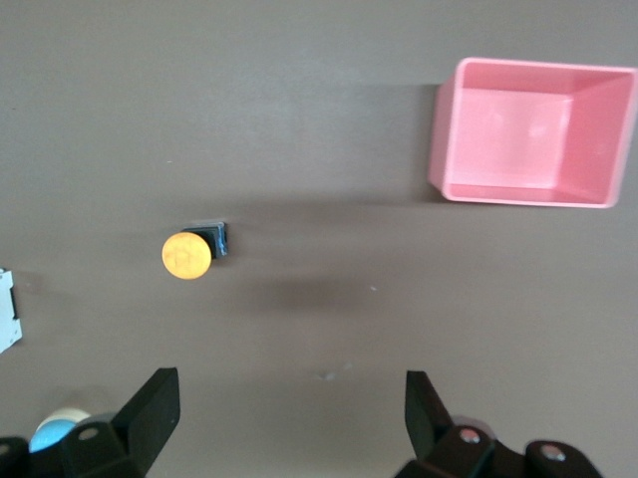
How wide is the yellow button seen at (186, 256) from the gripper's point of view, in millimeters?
Maybe 38 millimeters.
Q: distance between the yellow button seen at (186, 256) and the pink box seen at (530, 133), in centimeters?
Somewhere around 33.9 centimeters.
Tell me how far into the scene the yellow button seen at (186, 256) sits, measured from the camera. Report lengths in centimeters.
The depth is 30.9 centimeters.
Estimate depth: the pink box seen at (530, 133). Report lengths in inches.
I'd say 14.7 inches.
